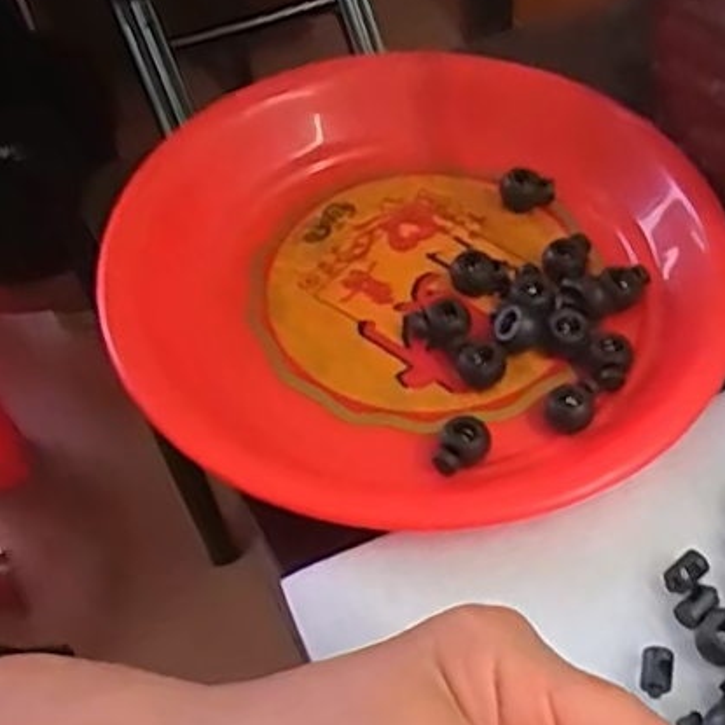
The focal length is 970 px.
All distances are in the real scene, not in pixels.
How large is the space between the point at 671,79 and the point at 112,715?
0.316m

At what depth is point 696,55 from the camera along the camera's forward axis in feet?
1.239

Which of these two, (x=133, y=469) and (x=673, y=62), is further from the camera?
(x=133, y=469)

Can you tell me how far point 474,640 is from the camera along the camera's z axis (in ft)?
0.720

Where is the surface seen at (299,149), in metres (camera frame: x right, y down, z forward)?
(-0.023, -0.086, 0.431)

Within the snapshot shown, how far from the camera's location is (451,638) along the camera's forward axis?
22.0cm

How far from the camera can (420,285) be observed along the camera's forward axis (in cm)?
38.8

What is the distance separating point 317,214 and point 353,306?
51mm

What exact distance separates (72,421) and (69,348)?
84mm

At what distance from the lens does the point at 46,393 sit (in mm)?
1179

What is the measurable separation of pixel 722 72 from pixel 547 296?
10.6 centimetres

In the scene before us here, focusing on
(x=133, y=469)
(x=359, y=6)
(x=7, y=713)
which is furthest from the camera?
(x=133, y=469)

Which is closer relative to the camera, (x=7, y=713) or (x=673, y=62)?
(x=7, y=713)

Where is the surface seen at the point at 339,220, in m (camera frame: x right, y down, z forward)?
(-0.007, -0.055, 0.412)

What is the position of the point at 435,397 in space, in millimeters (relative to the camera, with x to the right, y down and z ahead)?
(27, 13, 355)

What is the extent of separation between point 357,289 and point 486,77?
11.3 cm

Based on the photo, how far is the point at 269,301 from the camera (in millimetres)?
394

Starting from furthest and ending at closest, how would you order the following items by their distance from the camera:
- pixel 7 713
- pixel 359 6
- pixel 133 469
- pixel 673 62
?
pixel 133 469 → pixel 359 6 → pixel 673 62 → pixel 7 713

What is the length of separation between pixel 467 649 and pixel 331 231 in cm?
22.7

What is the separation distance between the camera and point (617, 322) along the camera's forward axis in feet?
1.210

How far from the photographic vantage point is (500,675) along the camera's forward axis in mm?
213

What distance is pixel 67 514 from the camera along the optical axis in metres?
1.200
